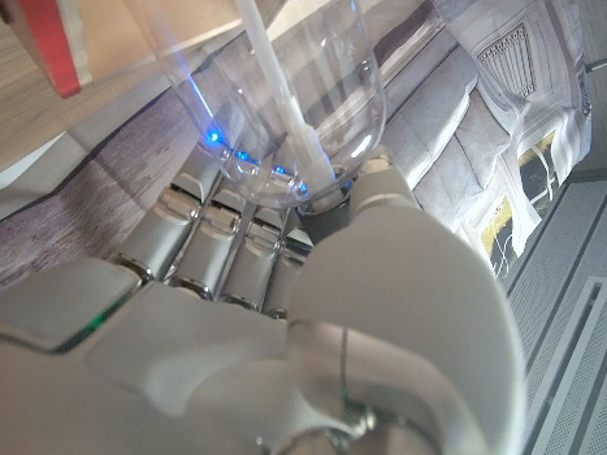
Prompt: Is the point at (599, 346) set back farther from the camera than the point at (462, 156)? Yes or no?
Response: yes

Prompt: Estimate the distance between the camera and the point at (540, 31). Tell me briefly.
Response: 82 centimeters or so.

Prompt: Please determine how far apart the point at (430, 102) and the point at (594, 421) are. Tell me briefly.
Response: I'd say 124 centimeters.

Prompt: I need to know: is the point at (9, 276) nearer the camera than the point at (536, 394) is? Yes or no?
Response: yes

